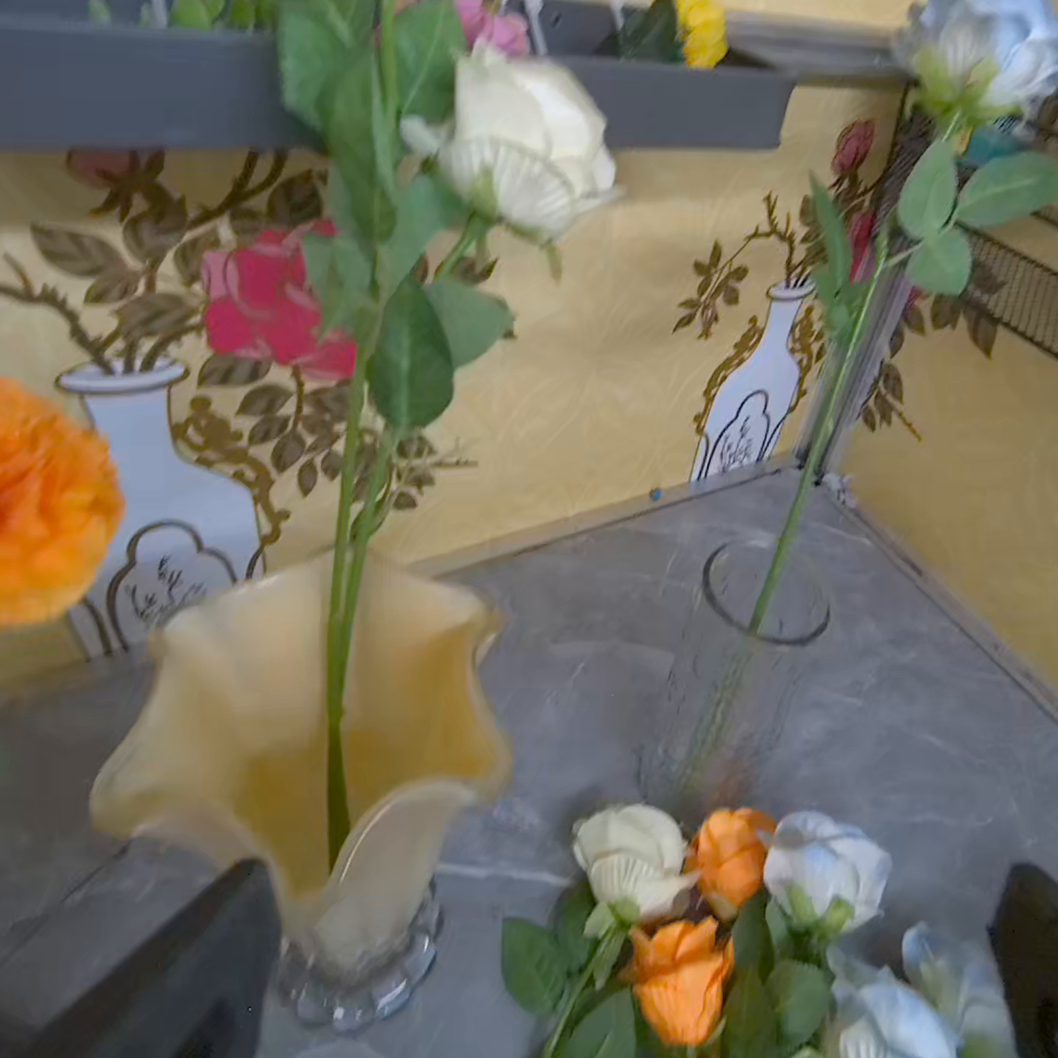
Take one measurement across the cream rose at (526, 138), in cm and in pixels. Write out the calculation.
Real size ≈ 5.7 cm
Endpoints: (467, 200), (580, 84)
Size in pixels = √((580 - 467)² + (200 - 84)²) = 162 px
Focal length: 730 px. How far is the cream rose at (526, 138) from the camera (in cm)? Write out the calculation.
Distance = focal length · real size / size in pixels = 730 · 5.7 / 162 = 25.7 cm
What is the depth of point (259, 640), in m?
0.313
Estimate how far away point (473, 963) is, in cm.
41.7
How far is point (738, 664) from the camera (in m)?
0.387
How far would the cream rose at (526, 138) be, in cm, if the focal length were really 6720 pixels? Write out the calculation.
Distance = focal length · real size / size in pixels = 6720 · 5.7 / 162 = 236.4 cm
